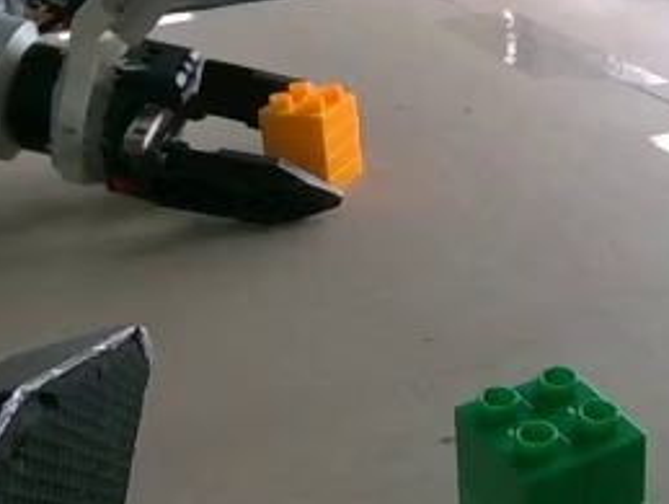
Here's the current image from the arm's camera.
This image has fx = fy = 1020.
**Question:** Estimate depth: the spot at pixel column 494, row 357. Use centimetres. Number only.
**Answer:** 30.9

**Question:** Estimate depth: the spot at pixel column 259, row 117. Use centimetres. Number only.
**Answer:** 47.7

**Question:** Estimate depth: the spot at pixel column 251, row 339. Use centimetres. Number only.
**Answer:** 33.7

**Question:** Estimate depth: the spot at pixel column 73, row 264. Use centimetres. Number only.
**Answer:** 40.2

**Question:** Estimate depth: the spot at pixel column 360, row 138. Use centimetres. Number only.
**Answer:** 45.3

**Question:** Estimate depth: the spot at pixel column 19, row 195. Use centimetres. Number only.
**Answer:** 47.2

